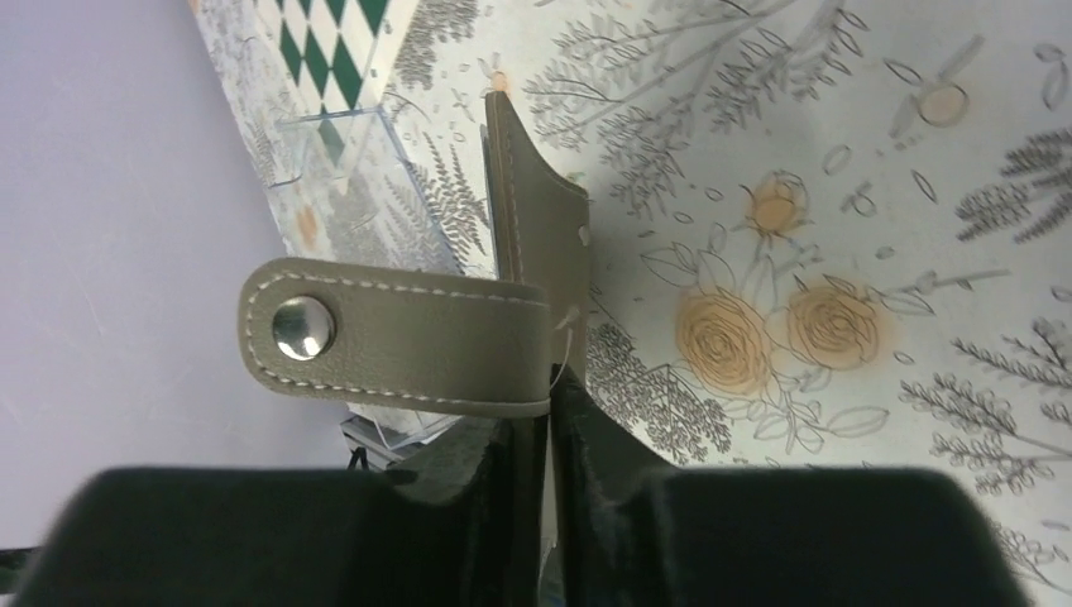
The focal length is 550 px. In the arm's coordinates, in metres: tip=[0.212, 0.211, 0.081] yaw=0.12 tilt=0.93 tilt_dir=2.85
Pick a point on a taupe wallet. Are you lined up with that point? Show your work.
Taupe wallet: at (392, 338)
Going straight down, the gripper lands at: (710, 288)
Gap right in the picture ≈ 0.024 m (as if seen from straight overhead; perspective puts the point's pixel left of the landing spot)
Gap up in the picture ≈ 0.045 m (as if seen from straight overhead; perspective puts the point's pixel below the landing spot)
Picture right, in the arm's axes = (cos(yaw), sin(yaw)) = (cos(0.12), sin(0.12)) = (0.993, 0.120)
Picture up, in the arm's axes = (-sin(yaw), cos(yaw)) = (-0.120, 0.993)
Move = gap right × picture right + gap up × picture up = 0.024 × (0.993, 0.120) + 0.045 × (-0.120, 0.993) = (0.018, 0.048) m
Target = tip + move = (0.212, 0.211) + (0.018, 0.048) = (0.230, 0.259) m
Distance to move = √(0.018² + 0.048²) = 0.051 m
Lined up (within 0.02 m)? 0.051 ≥ 0.02, so no
